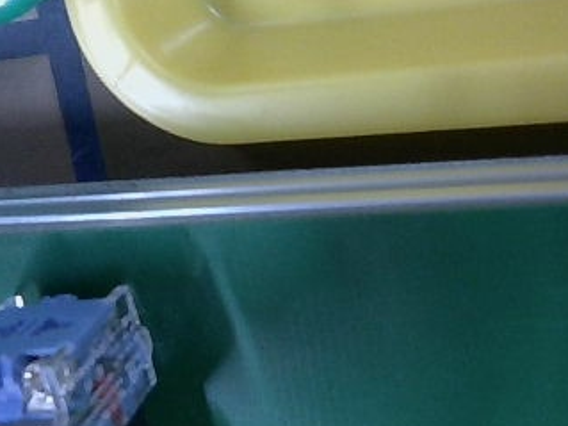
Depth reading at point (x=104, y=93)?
around 23.3 centimetres
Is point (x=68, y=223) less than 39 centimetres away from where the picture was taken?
yes
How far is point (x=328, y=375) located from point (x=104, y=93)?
around 11.3 centimetres
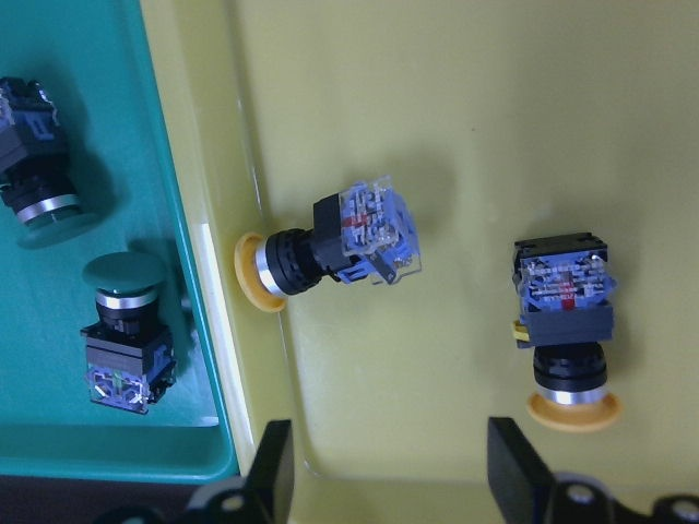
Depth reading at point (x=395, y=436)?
around 26.8 centimetres
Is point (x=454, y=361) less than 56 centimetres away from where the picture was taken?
yes
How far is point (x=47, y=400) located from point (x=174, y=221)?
around 16.9 centimetres
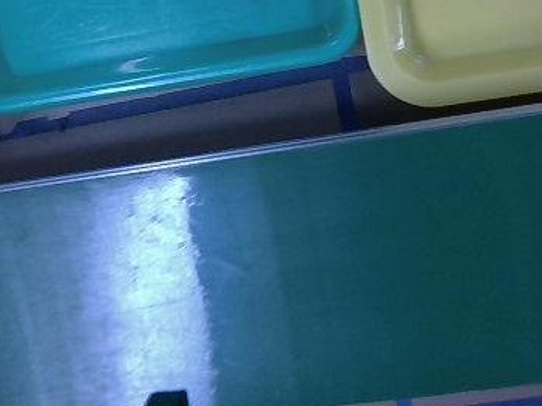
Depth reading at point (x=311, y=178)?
around 37.5 centimetres
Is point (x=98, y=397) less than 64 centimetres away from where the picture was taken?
yes
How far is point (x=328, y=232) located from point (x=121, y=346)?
around 13.7 centimetres
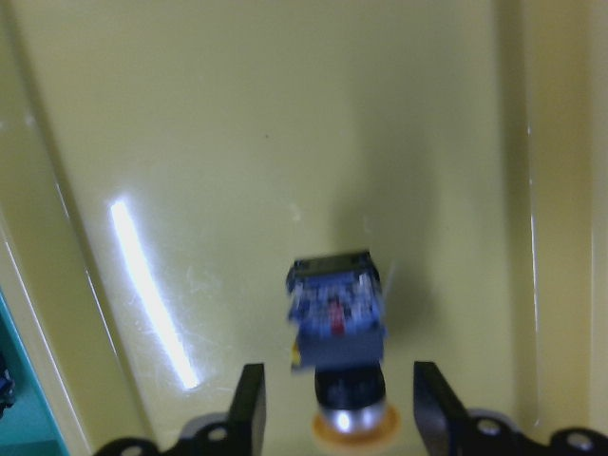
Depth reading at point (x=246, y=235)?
around 21.2 centimetres
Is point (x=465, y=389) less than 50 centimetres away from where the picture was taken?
yes
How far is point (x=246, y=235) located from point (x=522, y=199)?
around 12.8 centimetres
